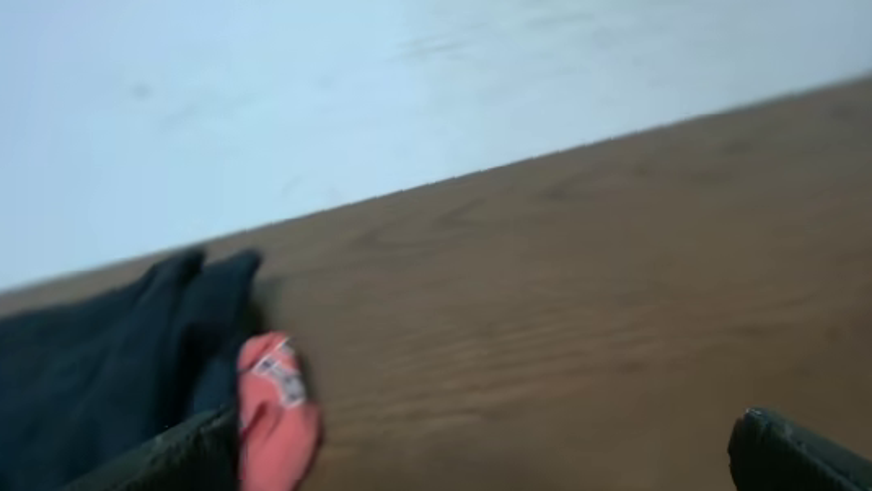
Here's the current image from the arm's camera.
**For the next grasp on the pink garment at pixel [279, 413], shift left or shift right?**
left

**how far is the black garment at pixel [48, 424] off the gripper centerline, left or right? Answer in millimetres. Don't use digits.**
two hundred three millimetres to the left

